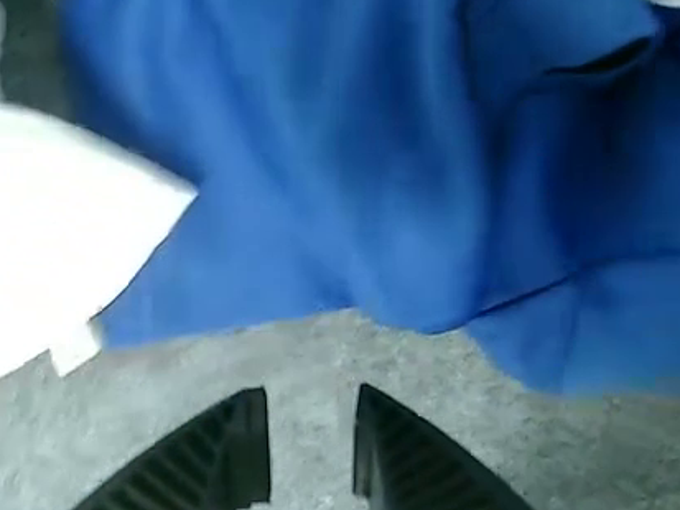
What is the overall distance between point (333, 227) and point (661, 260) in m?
0.092

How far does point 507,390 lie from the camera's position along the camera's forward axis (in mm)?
235

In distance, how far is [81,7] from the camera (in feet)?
0.642

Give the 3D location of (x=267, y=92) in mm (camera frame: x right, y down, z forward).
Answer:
(-19, -43, 200)

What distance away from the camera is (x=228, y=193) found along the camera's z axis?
21.1 centimetres

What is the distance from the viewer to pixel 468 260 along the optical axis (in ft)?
0.639

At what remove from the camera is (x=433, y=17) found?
0.637 ft

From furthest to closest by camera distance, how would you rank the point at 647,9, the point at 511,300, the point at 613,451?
the point at 613,451 → the point at 511,300 → the point at 647,9

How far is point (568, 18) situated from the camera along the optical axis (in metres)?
0.194

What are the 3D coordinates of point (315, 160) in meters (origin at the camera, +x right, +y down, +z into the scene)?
(-0.007, -0.025, 0.198)

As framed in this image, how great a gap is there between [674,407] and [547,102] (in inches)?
4.12

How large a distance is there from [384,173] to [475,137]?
2.5cm

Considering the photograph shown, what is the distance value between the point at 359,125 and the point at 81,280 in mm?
89

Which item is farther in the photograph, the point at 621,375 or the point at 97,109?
the point at 621,375

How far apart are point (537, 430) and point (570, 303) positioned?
0.046 meters

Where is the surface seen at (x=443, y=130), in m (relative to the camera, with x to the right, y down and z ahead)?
(0.027, -0.032, 0.194)

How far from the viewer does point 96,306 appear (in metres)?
0.217

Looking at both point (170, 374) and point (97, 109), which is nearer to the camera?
point (97, 109)

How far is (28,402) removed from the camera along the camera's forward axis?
0.781 ft

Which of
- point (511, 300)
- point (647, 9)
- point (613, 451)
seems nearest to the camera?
point (647, 9)

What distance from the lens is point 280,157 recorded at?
20.2 centimetres

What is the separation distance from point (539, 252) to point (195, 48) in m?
0.110
